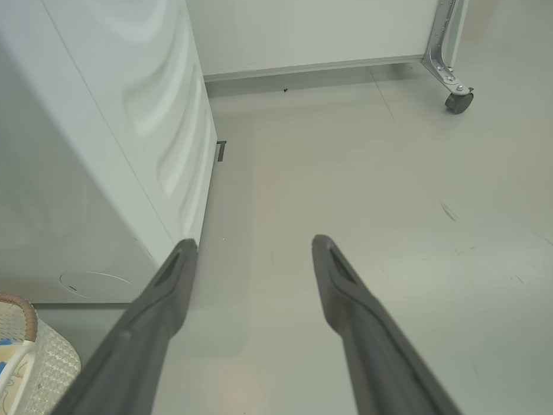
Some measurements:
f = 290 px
### please estimate depth for the caster wheel near (459, 103)
Somewhere near 74.2 cm.

### The washing machine near (114, 143) — depth?
That's 26.8 cm.

### Pixel (417, 313) and the basket near (50, 350): which one is nearer to the camera?
The basket near (50, 350) is in front.

